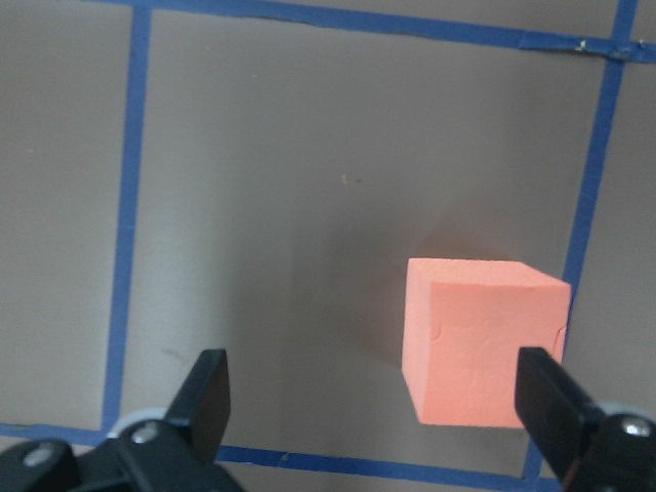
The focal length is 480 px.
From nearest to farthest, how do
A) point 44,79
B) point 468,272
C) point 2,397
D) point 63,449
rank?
point 63,449
point 468,272
point 44,79
point 2,397

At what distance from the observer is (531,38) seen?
241 mm

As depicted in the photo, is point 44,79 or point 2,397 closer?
point 44,79

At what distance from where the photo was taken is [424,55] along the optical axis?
0.24m

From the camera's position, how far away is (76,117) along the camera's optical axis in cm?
25.0

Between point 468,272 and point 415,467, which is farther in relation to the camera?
point 415,467

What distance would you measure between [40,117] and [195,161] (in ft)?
0.28

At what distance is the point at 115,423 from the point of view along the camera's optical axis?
0.897ft

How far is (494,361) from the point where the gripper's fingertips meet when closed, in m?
0.07

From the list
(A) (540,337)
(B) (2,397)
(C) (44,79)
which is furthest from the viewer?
(B) (2,397)

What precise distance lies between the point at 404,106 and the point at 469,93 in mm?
34

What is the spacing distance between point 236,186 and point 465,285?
0.423 ft

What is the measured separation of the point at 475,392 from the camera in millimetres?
205

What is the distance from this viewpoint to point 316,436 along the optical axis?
0.27 meters

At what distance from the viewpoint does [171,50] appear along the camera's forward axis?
244 millimetres

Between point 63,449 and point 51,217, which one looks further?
point 51,217

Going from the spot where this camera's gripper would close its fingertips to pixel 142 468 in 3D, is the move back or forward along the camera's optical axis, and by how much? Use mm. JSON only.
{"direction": "back", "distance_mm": 72}

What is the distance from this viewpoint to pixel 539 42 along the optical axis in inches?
9.50

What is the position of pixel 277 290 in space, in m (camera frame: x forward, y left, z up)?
(0.262, 0.032, -0.025)

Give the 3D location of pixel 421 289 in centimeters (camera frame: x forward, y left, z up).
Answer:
(21.9, -3.9, -2.1)

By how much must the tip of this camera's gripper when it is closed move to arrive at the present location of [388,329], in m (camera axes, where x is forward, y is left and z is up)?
(0.105, -0.017, -0.008)

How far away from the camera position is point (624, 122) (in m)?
0.25

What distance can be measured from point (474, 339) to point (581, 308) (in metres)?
0.10

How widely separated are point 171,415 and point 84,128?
19.7 cm

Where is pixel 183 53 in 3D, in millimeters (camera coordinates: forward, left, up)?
(244, 78, 97)

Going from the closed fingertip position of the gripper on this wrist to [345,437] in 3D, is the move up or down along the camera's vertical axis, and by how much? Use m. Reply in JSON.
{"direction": "down", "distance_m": 0.071}

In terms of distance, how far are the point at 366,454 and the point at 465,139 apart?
0.18 m
